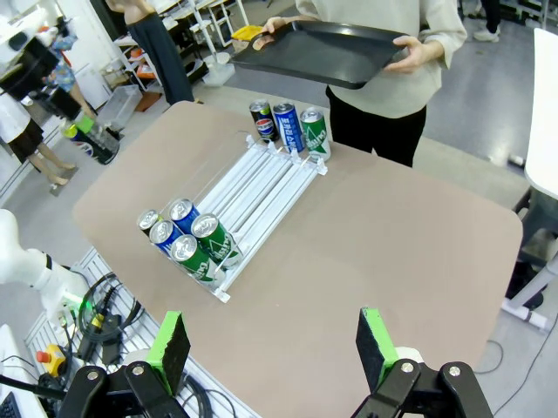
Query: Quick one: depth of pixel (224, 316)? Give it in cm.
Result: ~59.2 centimetres
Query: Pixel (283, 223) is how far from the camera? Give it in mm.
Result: ~680 millimetres
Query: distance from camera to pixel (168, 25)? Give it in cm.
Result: ~250.5 centimetres
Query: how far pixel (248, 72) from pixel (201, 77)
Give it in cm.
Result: ~48.1 centimetres
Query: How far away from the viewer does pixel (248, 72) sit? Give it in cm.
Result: ~286.7 centimetres
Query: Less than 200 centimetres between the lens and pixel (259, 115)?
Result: yes
